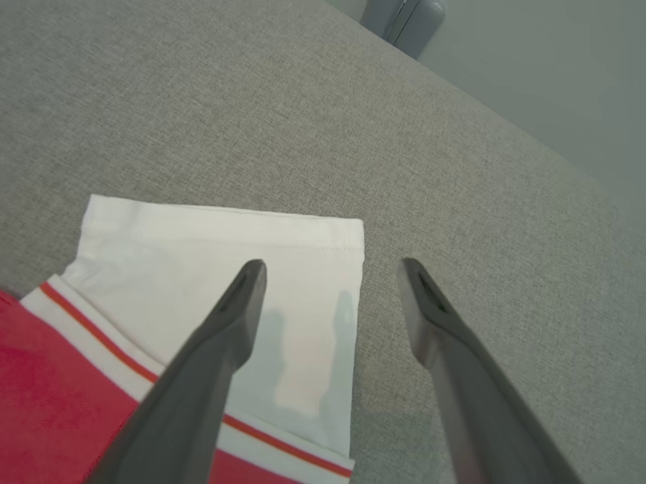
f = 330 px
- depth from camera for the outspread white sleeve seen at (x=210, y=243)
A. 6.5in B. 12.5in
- A
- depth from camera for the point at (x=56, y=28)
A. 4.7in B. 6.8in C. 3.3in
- B
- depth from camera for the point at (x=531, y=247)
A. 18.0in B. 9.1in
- B
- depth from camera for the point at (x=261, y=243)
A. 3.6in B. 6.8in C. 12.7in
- B
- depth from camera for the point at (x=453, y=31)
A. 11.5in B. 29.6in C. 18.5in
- C
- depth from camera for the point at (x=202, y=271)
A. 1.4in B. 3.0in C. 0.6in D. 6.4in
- D
